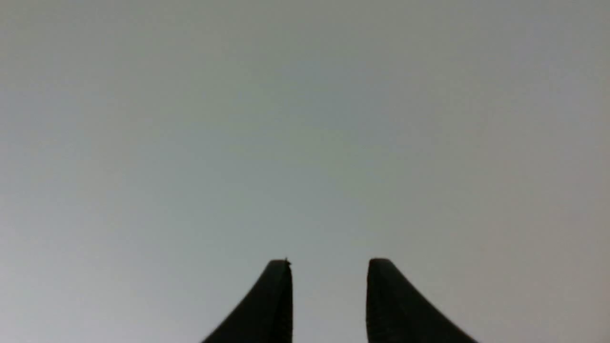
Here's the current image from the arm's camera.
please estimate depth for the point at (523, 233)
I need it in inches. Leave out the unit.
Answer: 19.3
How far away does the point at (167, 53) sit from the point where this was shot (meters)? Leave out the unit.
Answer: 0.422
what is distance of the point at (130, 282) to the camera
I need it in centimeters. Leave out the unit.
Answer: 46.0
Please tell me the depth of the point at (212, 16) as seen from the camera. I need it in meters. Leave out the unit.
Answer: 0.417
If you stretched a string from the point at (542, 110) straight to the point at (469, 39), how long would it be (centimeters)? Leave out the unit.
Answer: 11.3
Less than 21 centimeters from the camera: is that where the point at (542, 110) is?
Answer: no
